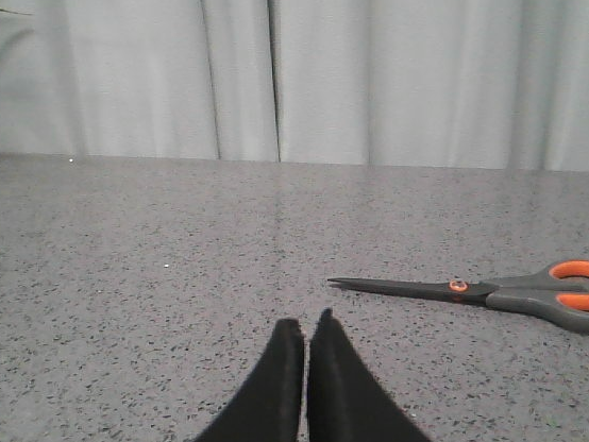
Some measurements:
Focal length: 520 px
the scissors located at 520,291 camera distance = 31 centimeters
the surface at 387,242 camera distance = 40 centimeters
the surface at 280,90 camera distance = 58 centimeters
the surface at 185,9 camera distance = 56 centimeters
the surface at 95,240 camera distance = 41 centimeters
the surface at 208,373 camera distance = 26 centimeters
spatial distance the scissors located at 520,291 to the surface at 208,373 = 19 centimeters
